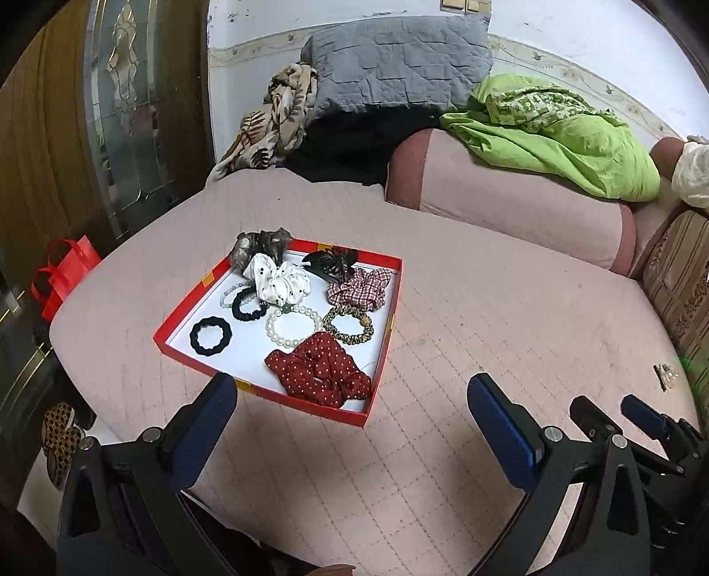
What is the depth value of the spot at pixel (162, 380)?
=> about 0.249 metres
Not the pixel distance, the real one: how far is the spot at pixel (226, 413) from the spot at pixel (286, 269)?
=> about 0.295 metres
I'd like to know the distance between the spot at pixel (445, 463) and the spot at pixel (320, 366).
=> about 0.157 metres
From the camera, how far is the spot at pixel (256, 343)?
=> about 0.300 metres
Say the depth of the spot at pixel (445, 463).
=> about 0.209 metres
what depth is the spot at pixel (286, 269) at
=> about 0.372 metres
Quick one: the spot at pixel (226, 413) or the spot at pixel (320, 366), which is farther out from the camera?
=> the spot at pixel (320, 366)
